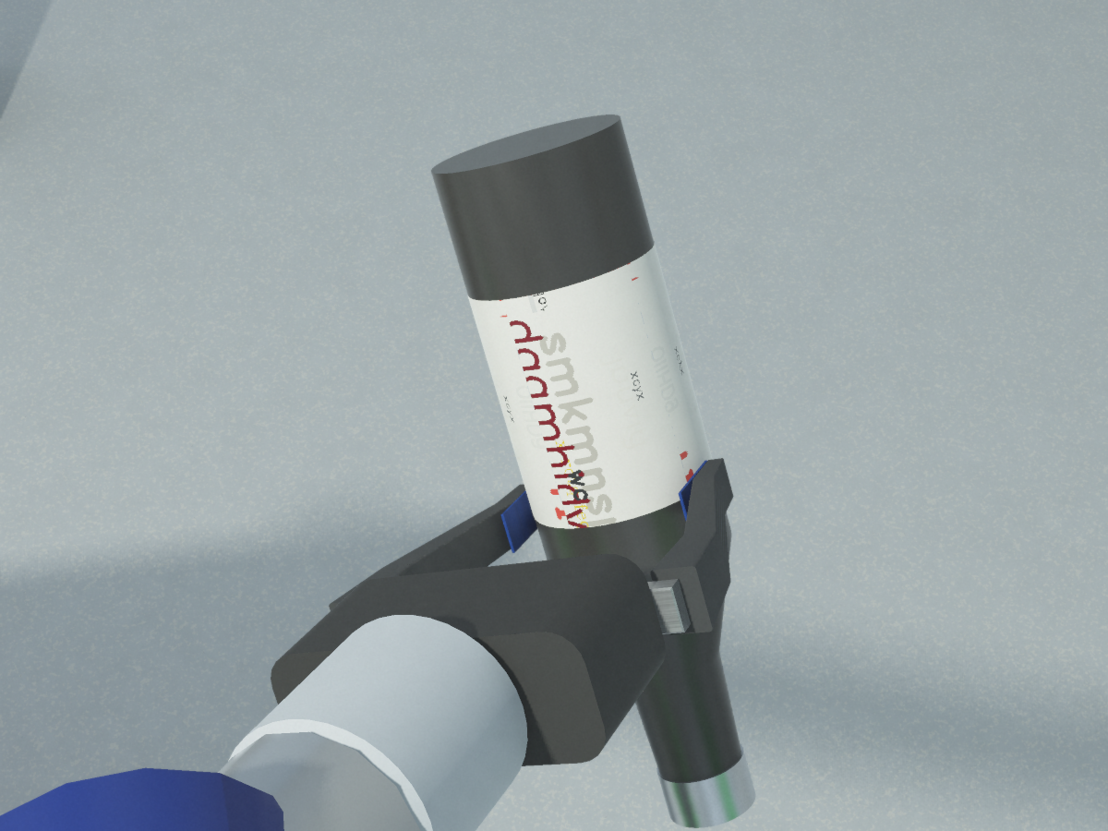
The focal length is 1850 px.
Measured point to point, the spot at pixel (509,800) and the bottle @ (597,401) are 4.4 feet apart.
The estimated depth of the bottle @ (597,401) from the camera is 1.8 feet.
Relative to the camera, the spot at pixel (201,198) sits at a depth of 8.1 feet.
Along the camera's viewing axis, the spot at pixel (509,800) is 6.0 feet out.
From where the picture was taken, the spot at pixel (402,561) is about 1.8 feet away.
distance from the spot at pixel (396,551) to the spot at pixel (402,561) is roughly 4.9 feet
The vector from the spot at pixel (885,307) to the spot at pixel (507,438) has a length of 1.7 feet.
